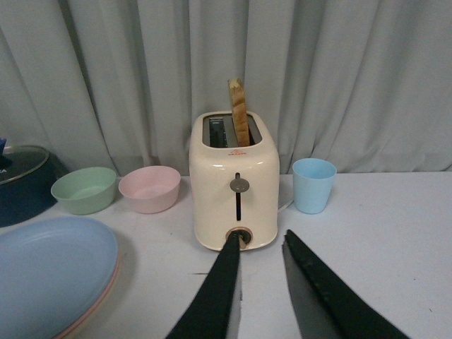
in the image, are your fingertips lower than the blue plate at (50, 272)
no

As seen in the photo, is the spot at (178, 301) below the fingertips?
yes

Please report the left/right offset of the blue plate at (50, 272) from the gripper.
left: 264 mm

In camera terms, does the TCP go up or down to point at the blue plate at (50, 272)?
down

